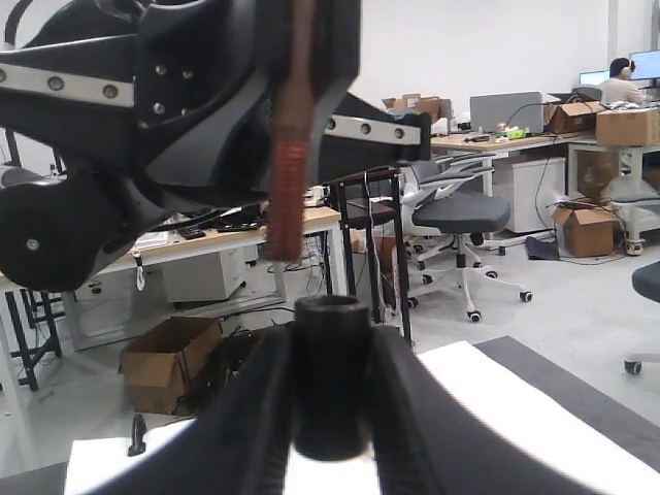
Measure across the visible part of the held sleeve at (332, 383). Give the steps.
Real size ≈ 3.4 cm
Opposite edges: (332, 295), (332, 460)
Size in the image = 460 - 295 = 165 px
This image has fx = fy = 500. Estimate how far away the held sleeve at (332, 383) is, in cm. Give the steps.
Depth = focal length · real size / size in the image = 500 · 3.4 / 165 = 10.3 cm
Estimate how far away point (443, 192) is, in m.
2.956
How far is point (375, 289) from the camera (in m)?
2.551
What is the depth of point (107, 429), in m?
1.948
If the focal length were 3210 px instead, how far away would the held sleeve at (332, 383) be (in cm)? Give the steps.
Depth = focal length · real size / size in the image = 3210 · 3.4 / 165 = 66.1 cm
